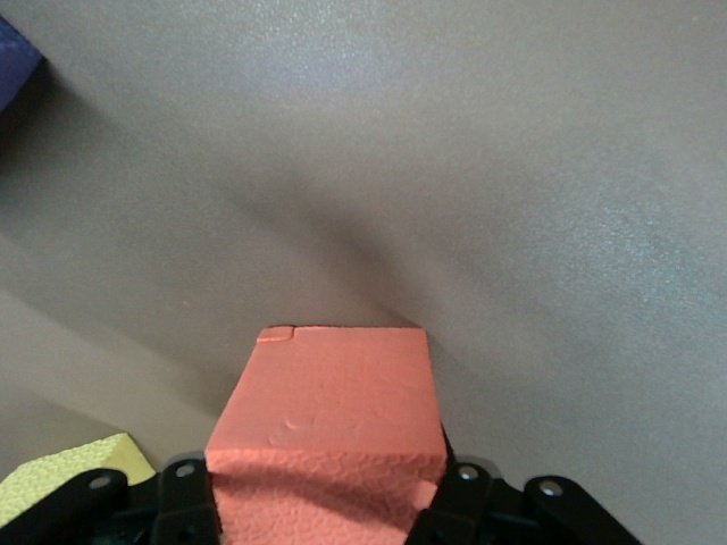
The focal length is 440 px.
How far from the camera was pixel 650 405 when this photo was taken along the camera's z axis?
16.8 cm

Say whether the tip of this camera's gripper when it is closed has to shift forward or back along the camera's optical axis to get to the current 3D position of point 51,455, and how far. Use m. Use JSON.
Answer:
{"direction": "forward", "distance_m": 0.031}

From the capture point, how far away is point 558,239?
14.6 cm

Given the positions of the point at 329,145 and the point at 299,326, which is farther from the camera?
the point at 299,326

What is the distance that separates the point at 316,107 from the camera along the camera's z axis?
0.136 m

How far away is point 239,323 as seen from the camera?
16.6 cm

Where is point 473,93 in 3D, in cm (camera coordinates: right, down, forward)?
(3.2, -5.5, 13.2)

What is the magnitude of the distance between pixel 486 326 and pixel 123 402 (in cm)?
15.2

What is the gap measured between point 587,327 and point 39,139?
7.85 inches

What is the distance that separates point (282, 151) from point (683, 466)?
199mm

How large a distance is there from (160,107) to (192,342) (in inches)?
3.36

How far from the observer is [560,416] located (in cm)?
17.2

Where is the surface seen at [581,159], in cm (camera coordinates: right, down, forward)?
(6.7, -3.7, 13.7)

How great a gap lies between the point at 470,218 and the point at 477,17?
2.31 inches

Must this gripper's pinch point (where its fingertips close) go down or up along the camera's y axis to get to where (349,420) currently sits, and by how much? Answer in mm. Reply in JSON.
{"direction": "up", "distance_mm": 25}

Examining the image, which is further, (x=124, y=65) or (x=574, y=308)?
(x=574, y=308)

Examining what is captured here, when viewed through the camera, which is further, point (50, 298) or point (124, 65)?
point (50, 298)

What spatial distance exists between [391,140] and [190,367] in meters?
0.117

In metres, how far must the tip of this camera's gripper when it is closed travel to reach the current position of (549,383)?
0.083

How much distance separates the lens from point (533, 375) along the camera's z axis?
16.6cm

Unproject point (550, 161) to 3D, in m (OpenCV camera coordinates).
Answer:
(0.058, -0.036, 0.138)

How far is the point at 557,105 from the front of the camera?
131 millimetres

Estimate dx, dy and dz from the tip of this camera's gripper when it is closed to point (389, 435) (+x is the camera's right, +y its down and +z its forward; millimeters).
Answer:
(16, -23, -55)

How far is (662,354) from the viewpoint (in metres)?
0.160

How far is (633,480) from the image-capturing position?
0.182 m
